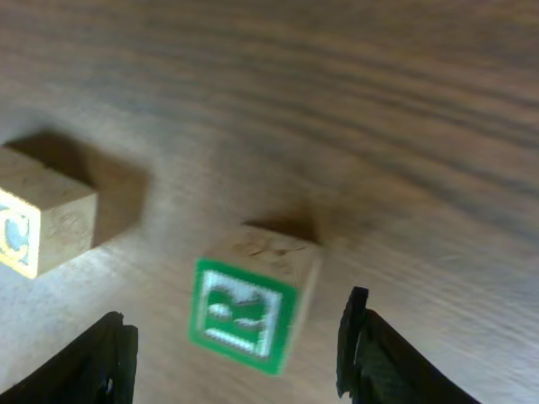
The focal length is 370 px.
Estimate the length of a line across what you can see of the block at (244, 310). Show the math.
True size ~ 4.0 cm
Edges: (230, 356), (269, 231)
Size in pixels = sqrt((269 - 230)**2 + (356 - 231)**2) = 131 px
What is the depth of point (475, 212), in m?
0.098
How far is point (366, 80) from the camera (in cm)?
10.1
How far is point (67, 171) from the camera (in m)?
0.155
